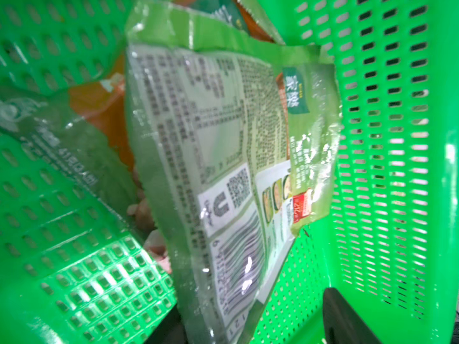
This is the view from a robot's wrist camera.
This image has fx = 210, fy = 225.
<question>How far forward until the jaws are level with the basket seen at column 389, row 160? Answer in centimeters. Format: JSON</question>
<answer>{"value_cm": 7.0}</answer>
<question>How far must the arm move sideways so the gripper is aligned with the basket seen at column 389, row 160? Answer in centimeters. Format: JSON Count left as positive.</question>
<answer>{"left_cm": -8.6}</answer>
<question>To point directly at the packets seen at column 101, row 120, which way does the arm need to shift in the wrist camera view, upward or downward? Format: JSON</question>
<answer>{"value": "up"}</answer>
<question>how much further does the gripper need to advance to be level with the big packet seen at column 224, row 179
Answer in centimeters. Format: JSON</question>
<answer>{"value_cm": 0.6}</answer>
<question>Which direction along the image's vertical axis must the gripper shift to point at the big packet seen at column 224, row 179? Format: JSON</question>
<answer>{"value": "up"}</answer>
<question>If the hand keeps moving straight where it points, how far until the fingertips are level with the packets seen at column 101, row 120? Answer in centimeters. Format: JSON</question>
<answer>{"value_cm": 2.5}</answer>
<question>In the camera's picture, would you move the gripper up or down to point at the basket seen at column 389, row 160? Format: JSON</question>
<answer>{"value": "up"}</answer>
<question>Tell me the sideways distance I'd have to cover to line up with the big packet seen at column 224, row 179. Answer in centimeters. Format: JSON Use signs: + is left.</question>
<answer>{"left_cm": 1.3}</answer>
